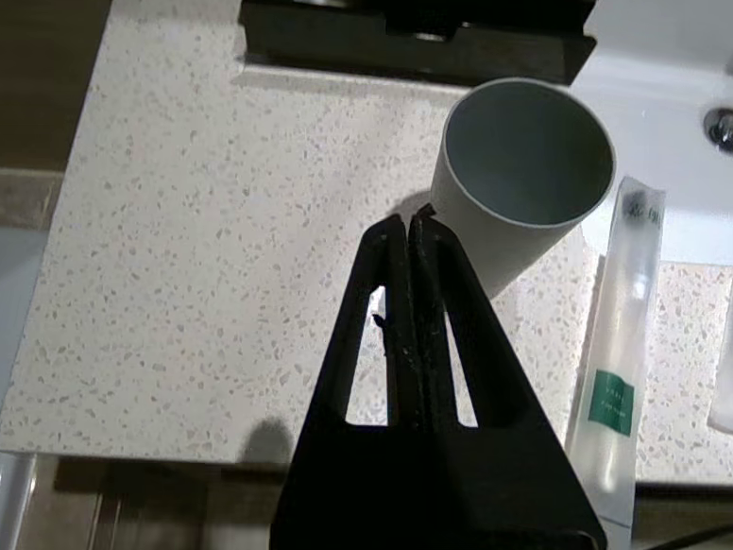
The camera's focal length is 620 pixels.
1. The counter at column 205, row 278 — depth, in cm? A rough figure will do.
Around 35 cm.
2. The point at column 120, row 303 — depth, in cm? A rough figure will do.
Around 34 cm.
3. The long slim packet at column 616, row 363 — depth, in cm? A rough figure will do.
Around 34 cm.
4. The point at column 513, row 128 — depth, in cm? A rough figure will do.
Around 31 cm.
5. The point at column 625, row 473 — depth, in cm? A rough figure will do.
Around 32 cm.
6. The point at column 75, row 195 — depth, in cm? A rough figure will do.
Around 36 cm.
